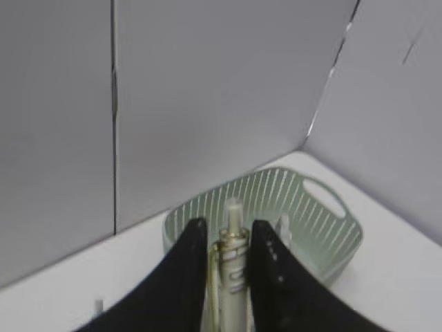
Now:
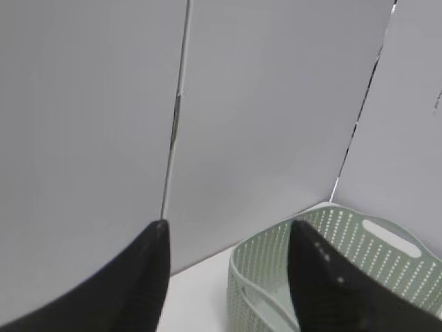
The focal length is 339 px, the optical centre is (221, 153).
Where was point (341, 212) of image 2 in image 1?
[285, 172]
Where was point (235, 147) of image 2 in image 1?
[184, 116]
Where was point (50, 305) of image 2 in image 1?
on the gripper
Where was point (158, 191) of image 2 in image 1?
[107, 159]
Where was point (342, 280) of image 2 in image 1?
on the gripper
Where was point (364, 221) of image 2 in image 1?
[304, 182]
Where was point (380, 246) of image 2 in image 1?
[315, 206]
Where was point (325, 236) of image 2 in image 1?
[272, 193]
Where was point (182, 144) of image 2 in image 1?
[125, 118]
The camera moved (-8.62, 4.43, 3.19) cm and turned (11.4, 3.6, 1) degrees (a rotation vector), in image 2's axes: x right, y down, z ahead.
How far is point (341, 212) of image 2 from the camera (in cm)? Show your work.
Match in image 1: (285, 172)
Lens distortion: small
Without the rotation = (285, 172) rotated by (-11.4, -3.6, -1) degrees = (266, 240)
Disparity in x = 266 − 341 = -75 px
Pixels from centre = 266 − 221 = 45 px
Depth = (focal length × move right − pixels from centre × move ahead) ÷ disparity = (339 × (-8.62) − 45 × 3.19) ÷ (-75) = (-2922.18 − 143.55) ÷ (-75) = -3065.73 ÷ (-75) = 40.9 cm
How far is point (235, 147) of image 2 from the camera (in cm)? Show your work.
Match in image 1: (184, 116)
Lens distortion: small
Without the rotation = (184, 116) rotated by (-11.4, -3.6, -1) degrees = (162, 185)
Disparity in x = 162 − 235 = -73 px
Pixels from centre = 162 − 221 = -59 px
Depth = (focal length × move right − pixels from centre × move ahead) ÷ disparity = (339 × (-8.62) − (-59) × 3.19) ÷ (-73) = (-2922.18 − (-188.21)) ÷ (-73) = -2733.97 ÷ (-73) = 37.5 cm
